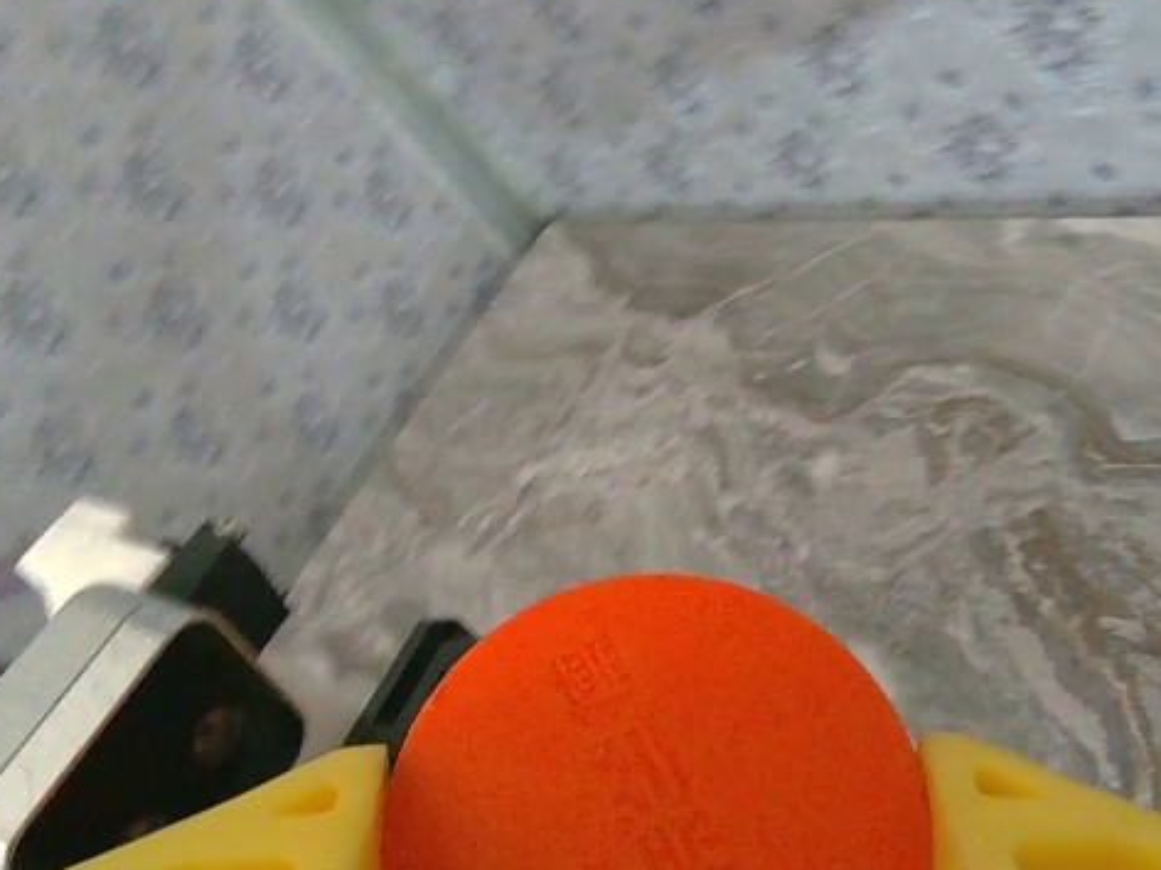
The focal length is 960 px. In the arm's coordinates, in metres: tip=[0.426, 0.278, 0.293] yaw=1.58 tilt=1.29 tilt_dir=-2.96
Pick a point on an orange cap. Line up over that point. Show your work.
Orange cap: at (660, 812)
Spot straight below the gripper: (648, 801)
Offset right in the image ≈ 0.010 m
Offset up in the image ≈ -0.009 m
Image right, in the arm's axes = (cos(yaw), sin(yaw)) = (cos(1.58), sin(1.58)) = (-0.009, 1.000)
Image up, in the arm's axes = (-sin(yaw), cos(yaw)) = (-1.000, -0.009)
Move = offset right * image right + offset up * image up = 0.010 * (-0.009, 1.000) + (-0.009) * (-1.000, -0.009) = (0.009, 0.010) m
Target = tip + move = (0.426, 0.278) + (0.009, 0.010) = (0.435, 0.288) m
Length of the move = sqrt(0.009^2 + 0.010^2) = 0.013 m
Lined up before moving (within 0.02 m)? 0.013 < 0.02, so yes
